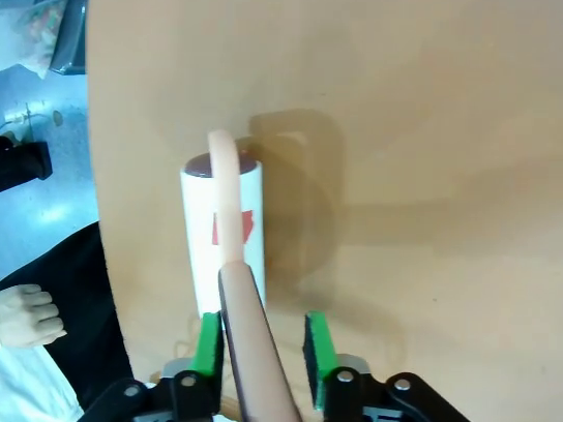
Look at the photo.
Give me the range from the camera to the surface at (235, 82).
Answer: 207 mm
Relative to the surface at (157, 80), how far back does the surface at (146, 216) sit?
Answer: 50 mm
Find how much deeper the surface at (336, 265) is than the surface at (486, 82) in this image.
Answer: 73 mm
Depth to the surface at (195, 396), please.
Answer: 90 mm
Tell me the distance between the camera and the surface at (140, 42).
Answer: 222 mm
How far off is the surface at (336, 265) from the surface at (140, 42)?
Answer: 196 mm
